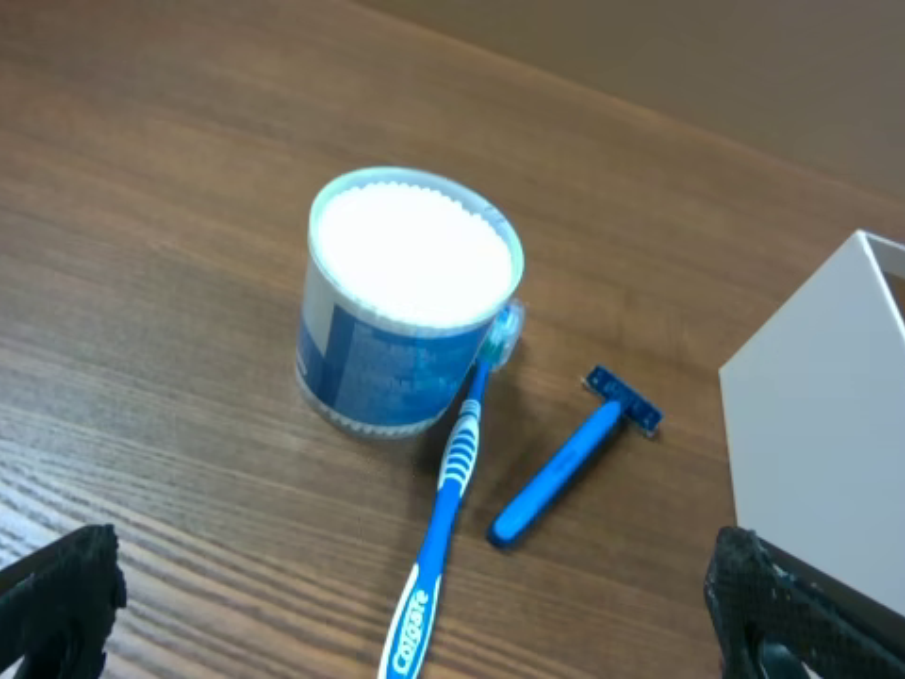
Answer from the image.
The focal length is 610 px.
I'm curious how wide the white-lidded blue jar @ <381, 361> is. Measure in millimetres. Close to 70mm.
